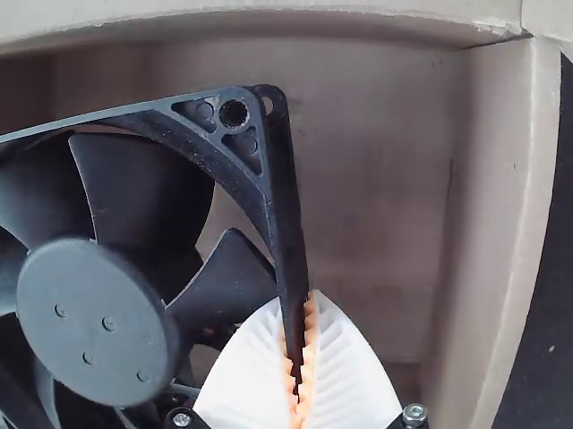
pixel (316, 49) range from camera (centimeters)	16
larger camera distance pixel (64, 77) or pixel (461, 132)	pixel (64, 77)
direct distance pixel (313, 260)–pixel (547, 290) (centimeters)	10
pixel (313, 260) depth value (centimeters)	19
distance from pixel (397, 209) to pixel (316, 49) (centimeters)	6
pixel (547, 290) depth (centimeters)	17
